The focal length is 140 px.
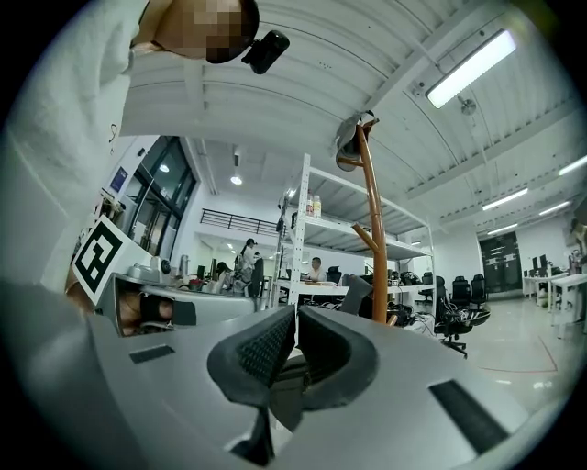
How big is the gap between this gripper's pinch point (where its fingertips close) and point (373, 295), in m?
0.27

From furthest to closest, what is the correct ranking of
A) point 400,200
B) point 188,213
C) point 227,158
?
point 188,213 > point 227,158 > point 400,200

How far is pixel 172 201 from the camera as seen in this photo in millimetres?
3776

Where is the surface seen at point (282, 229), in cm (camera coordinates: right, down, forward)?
(-14.1, -6.3, 135.7)

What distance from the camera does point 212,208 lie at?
5.67m

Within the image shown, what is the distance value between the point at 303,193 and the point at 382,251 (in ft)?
2.28

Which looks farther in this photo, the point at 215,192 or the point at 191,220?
the point at 215,192

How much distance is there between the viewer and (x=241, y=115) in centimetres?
131.6

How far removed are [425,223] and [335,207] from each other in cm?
134.5

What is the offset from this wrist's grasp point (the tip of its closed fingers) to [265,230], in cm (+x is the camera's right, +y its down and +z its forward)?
(-136.3, -29.1, 577.7)

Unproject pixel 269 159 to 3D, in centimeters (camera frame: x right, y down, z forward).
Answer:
(-90.0, -248.0, 406.6)

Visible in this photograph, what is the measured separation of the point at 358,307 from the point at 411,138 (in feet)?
7.62

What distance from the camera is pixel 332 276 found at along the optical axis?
3042mm

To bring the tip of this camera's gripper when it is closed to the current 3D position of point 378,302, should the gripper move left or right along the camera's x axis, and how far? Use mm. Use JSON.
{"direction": "right", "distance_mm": 187}

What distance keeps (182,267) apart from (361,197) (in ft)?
20.18

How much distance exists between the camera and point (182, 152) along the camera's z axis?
3524 mm

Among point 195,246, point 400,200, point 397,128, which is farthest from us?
point 195,246

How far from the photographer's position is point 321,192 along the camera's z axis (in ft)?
4.07

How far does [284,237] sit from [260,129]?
1412 millimetres

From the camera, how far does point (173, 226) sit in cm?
418.1

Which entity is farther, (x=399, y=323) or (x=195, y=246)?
(x=195, y=246)

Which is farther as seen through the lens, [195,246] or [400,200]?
[195,246]

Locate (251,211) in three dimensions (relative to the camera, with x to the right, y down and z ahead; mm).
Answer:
(-2037, -1112, 5979)

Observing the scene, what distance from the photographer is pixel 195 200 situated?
4981mm

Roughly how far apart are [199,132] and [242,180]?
4.09 m

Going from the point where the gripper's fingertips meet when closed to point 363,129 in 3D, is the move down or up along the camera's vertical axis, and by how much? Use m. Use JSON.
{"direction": "up", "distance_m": 0.472}

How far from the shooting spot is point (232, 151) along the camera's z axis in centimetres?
384.8
